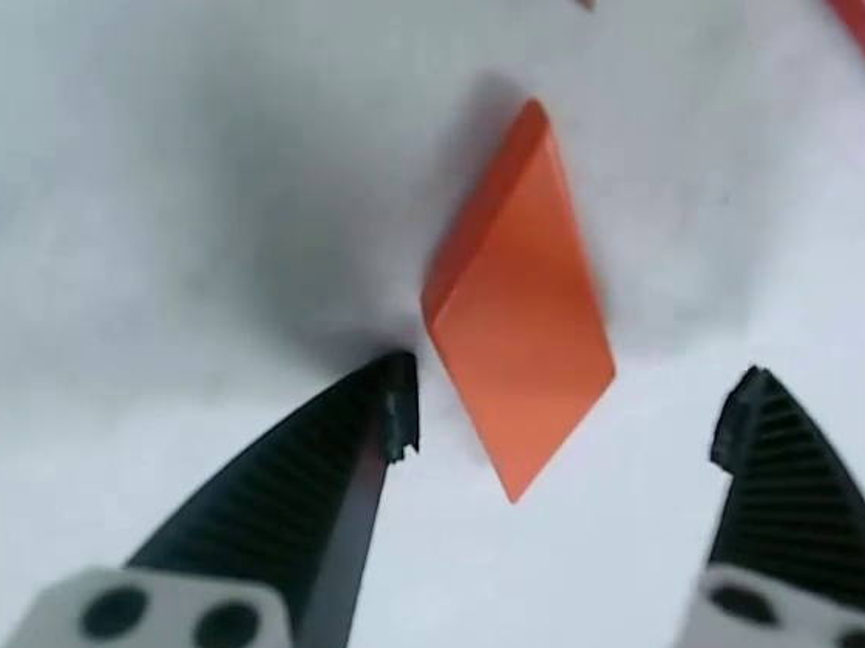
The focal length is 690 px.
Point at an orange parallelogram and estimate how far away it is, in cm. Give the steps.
Pixel: (516, 304)
Edges: (425, 326), (595, 280)
Size in the image = √((595 − 425)² + (326 − 280)²) = 176 px
True size ≈ 3.1 cm
Depth = focal length × true size ÷ size in the image = 690 × 3.1 ÷ 176 = 12.2 cm
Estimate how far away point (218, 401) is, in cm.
12.8
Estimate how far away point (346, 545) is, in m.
0.097
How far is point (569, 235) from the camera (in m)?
0.116
